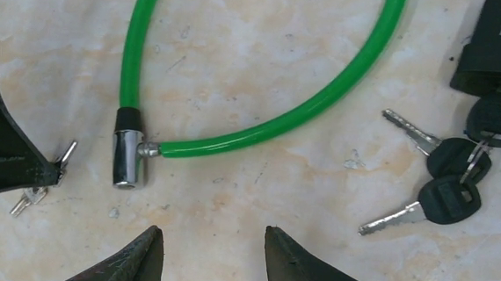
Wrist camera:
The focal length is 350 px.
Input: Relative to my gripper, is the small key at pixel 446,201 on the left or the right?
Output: Right.
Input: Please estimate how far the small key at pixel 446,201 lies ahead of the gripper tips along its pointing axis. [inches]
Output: 1.2 in.
